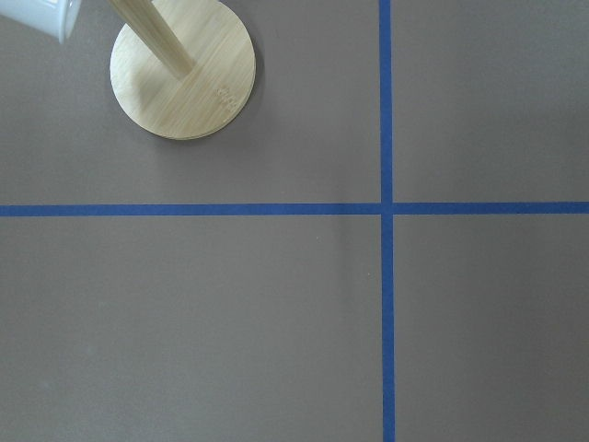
(1) Please give distance of point (101, 22) from point (305, 42). (Unit: cm) No need to be exact.
Solution: approx. 19 centimetres
(2) Find the distance between point (77, 331) and point (259, 215). (Unit: cm) No need to be exact.
Solution: approx. 20 centimetres
(3) From the camera, how far is point (305, 42)? (Unit: cm) No need to be exact.
Solution: approx. 38 centimetres
(4) Distance of point (202, 359) from the lens? (Unit: cm) No need to be exact.
Solution: approx. 38 centimetres
(5) Tell me if point (101, 22) is beyond 20 centimetres from the camera. Answer yes or no.
Solution: yes
(6) From where this photo was taken, how far away is point (77, 331)? (Unit: cm) No need to be exact.
Solution: approx. 39 centimetres
